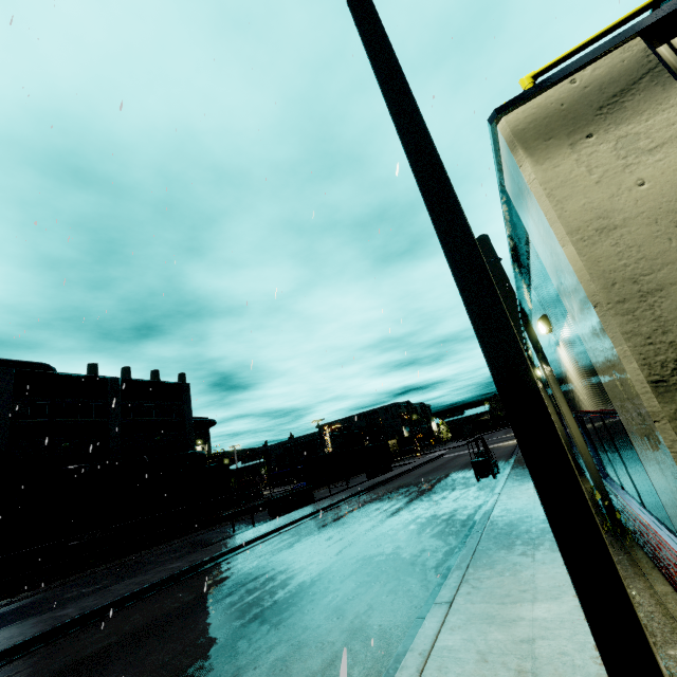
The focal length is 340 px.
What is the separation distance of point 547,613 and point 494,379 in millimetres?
5318

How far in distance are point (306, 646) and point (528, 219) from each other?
24.7 ft

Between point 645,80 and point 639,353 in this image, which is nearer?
point 639,353

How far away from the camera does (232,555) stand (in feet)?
49.4

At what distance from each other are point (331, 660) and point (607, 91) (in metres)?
7.77

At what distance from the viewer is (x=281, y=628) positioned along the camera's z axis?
6934mm

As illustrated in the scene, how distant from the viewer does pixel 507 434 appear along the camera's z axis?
71.2 m

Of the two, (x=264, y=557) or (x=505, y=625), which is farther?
(x=264, y=557)

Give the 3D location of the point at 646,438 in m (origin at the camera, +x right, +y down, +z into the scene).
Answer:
(2.04, 0.66, 2.24)

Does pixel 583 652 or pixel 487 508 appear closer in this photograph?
pixel 583 652

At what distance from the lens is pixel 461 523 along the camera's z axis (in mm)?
11578

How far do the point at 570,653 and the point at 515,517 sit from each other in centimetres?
644

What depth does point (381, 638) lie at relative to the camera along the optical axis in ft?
18.7

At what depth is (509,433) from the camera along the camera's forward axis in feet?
242

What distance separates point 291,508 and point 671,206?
27883mm

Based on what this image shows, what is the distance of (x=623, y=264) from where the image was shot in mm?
2137

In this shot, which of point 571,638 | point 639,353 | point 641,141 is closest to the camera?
point 639,353

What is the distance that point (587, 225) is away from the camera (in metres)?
2.28

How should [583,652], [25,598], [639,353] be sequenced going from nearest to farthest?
[639,353] < [583,652] < [25,598]

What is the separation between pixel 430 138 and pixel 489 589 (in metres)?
7.07

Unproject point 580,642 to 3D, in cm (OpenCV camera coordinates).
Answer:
(289, 364, 405)

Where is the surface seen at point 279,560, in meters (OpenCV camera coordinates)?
(-2.17, 8.20, 12.52)

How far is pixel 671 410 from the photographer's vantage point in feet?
6.25
